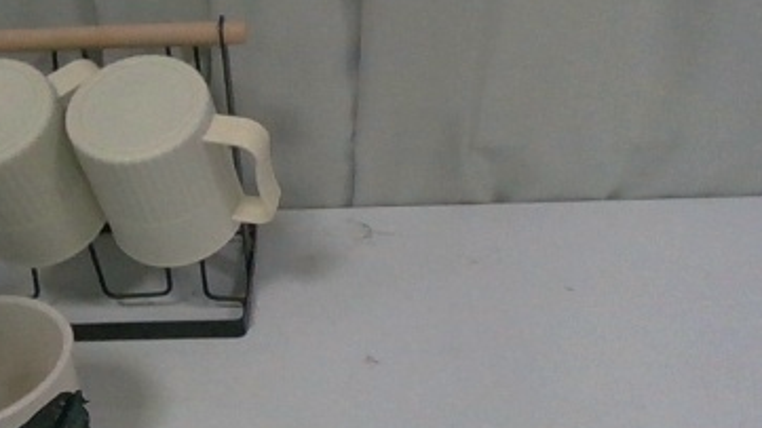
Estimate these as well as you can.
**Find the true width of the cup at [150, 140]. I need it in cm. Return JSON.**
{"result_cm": 8.9}

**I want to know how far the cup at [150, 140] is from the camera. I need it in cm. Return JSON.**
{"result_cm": 41.9}

